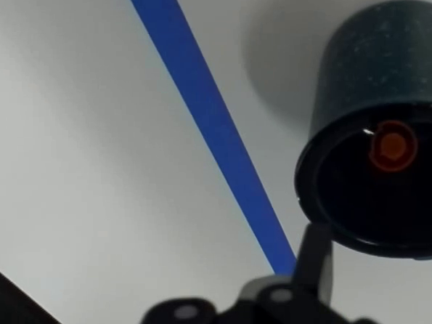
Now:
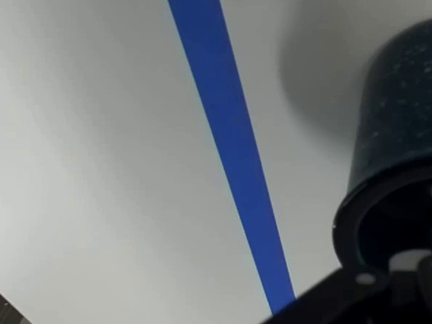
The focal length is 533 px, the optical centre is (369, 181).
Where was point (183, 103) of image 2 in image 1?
[175, 115]
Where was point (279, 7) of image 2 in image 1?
[236, 20]
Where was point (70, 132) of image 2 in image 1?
[87, 156]
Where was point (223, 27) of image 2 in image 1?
[194, 44]
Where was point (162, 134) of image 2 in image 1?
[163, 146]
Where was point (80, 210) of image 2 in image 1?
[108, 225]
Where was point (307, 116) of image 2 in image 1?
[279, 110]
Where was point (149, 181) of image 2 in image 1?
[160, 190]
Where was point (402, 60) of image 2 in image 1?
[339, 46]
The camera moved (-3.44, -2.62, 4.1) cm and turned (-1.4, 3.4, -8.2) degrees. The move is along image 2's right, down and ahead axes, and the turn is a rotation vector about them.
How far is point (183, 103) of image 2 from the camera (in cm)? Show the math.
Same point in image 1: (175, 115)
Lens distortion: small
With the camera's turn undone = (175, 115) rotated by (1.4, -3.4, 8.2) degrees = (150, 70)
Parallax in x = 150 − 183 = -33 px
Pixels from centre = 150 − 369 = -219 px
Depth = (focal length × move right − pixels from centre × move ahead) ÷ parallax = (533 × (-3.44) − (-219) × 4.1) ÷ (-33) = (-1833.52 − (-897.9)) ÷ (-33) = -935.62 ÷ (-33) = 28.4 cm
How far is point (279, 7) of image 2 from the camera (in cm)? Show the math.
Same point in image 1: (236, 20)
Lens distortion: small
With the camera's turn undone = (236, 20) rotated by (1.4, -3.4, 8.2) degrees = (227, -17)
Parallax in x = 227 − 279 = -52 px
Pixels from centre = 227 − 369 = -142 px
Depth = (focal length × move right − pixels from centre × move ahead) ÷ parallax = (533 × (-3.44) − (-142) × 4.1) ÷ (-52) = (-1833.52 − (-582.2)) ÷ (-52) = -1251.32 ÷ (-52) = 24.1 cm
